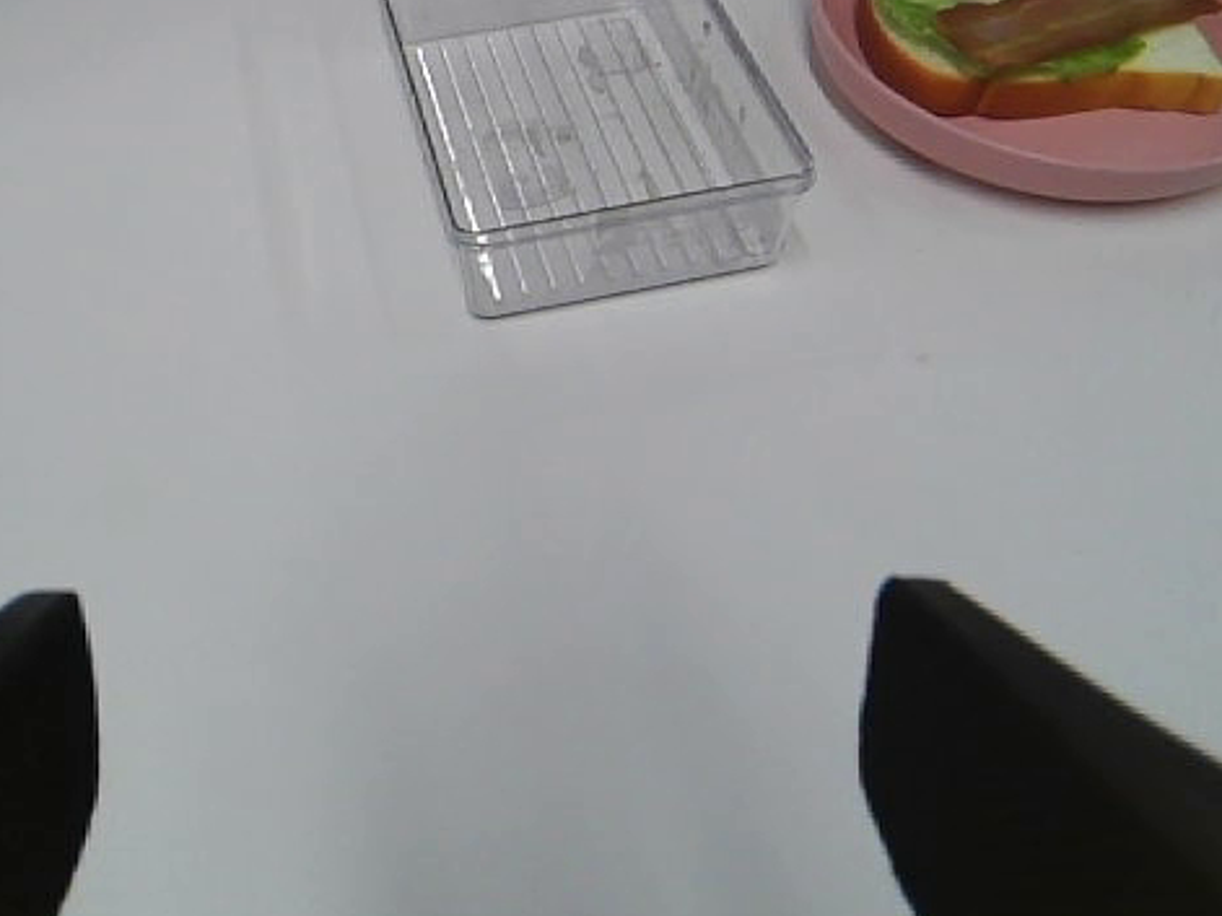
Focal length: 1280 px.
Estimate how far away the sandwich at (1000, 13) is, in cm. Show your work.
Actual span ≈ 14.8 cm
Endpoints: (857, 17), (1220, 7)
Span in the image = √((1220 - 857)² + (17 - 7)²) = 363 px
Distance from the camera = focal length · actual span / span in the image = 1280 · 14.8 / 363 = 52.2 cm
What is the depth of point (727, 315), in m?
0.474
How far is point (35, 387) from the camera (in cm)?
45.9
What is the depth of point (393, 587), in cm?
40.2
